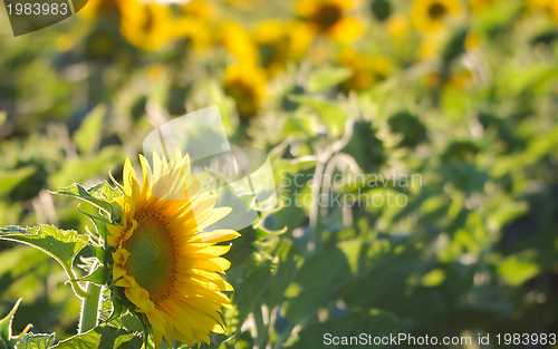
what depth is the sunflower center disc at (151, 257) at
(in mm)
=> The sunflower center disc at (151, 257) has a depth from the camera of 683 millimetres.
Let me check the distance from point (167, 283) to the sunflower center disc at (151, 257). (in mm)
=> The 3D distance between point (167, 283) and the sunflower center disc at (151, 257) comes to 33 millimetres.
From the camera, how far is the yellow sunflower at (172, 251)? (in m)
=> The range from the camera to the yellow sunflower at (172, 251) is 0.714 metres.
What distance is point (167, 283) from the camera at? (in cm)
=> Point (167, 283) appears at a camera distance of 70.0 centimetres.
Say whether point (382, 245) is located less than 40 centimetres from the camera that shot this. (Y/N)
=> N.
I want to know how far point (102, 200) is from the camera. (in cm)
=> Point (102, 200) appears at a camera distance of 64.4 centimetres.
